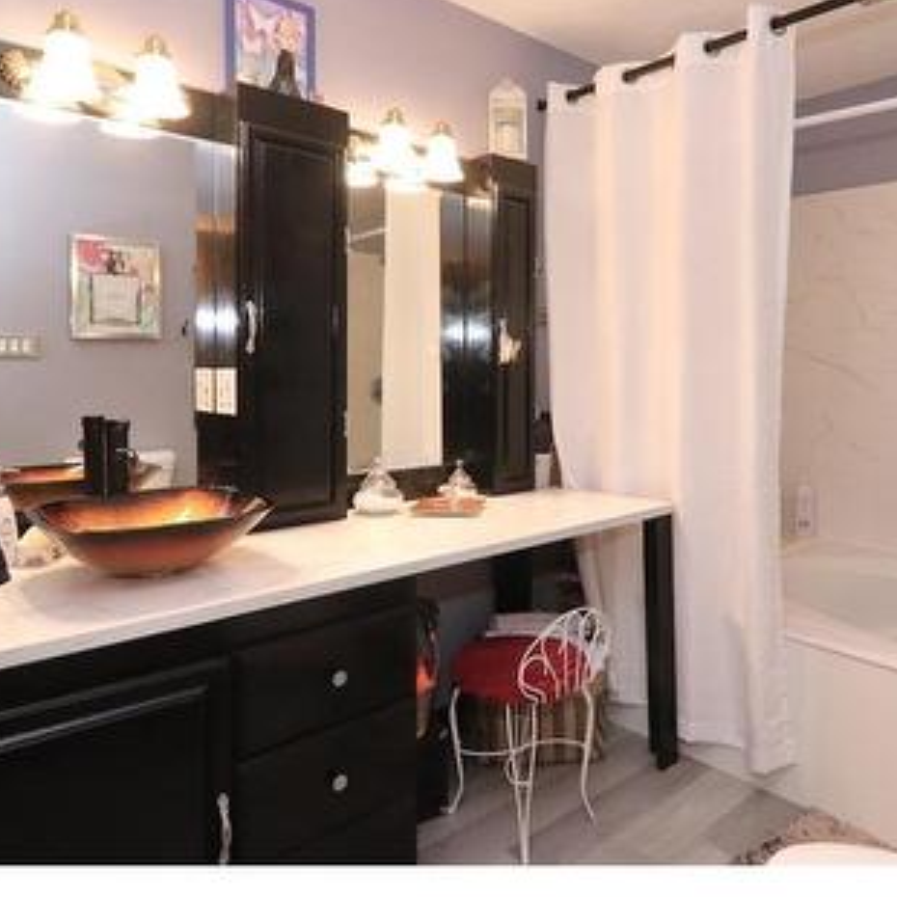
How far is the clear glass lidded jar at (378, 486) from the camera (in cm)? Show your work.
Edge pixels: (377, 456), (377, 515)
Physical span ≈ 16.5 cm
Span in pixels = 515 - 456 = 59 px
Focal length ≈ 730 px
Distance = focal length × physical span / span in pixels = 730 × 16.5 / 59 = 204.2 cm
